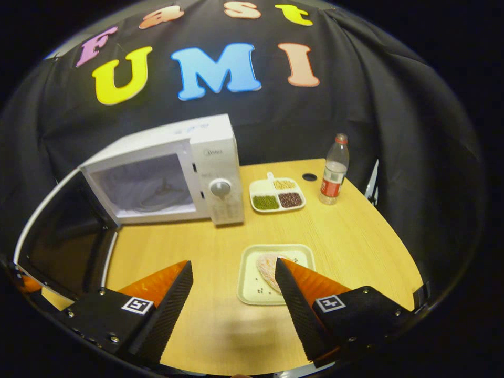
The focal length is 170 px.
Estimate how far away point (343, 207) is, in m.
0.43
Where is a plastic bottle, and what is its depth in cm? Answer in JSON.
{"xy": [338, 154], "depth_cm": 35.5}
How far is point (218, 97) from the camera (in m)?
0.58
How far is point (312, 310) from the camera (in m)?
0.06
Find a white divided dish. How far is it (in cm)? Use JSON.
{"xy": [263, 187], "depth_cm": 54.7}
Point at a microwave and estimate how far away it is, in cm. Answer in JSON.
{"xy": [160, 177], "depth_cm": 57.0}
